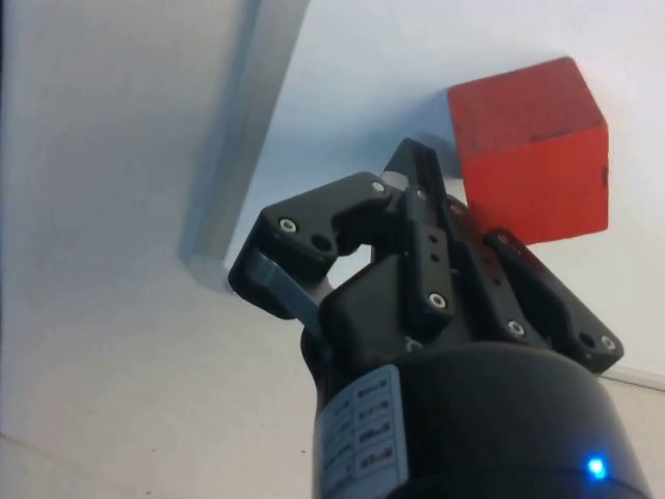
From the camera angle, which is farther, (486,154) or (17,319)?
(17,319)

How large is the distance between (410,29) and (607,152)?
8.9 cm

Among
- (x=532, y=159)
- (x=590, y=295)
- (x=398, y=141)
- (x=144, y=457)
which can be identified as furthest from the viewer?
(x=144, y=457)

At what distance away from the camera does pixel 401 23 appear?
0.248 meters

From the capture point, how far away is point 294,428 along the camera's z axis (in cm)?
46.3

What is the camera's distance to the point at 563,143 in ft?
0.707

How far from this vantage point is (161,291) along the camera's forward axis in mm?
362

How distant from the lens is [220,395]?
1.424ft

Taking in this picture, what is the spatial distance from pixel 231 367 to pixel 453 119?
235 mm

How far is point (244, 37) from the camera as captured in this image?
0.838ft

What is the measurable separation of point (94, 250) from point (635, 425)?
1.257 ft

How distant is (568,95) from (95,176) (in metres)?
0.214

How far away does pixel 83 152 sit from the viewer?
296 millimetres

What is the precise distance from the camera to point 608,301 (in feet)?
1.172

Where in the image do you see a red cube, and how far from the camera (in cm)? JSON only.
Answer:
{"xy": [529, 146], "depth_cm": 21.8}

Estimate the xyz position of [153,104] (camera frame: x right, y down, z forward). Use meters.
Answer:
(-0.079, -0.068, 0.277)

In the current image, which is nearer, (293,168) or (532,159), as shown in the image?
(532,159)

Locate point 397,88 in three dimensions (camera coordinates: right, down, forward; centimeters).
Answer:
(2.7, -7.2, 26.7)
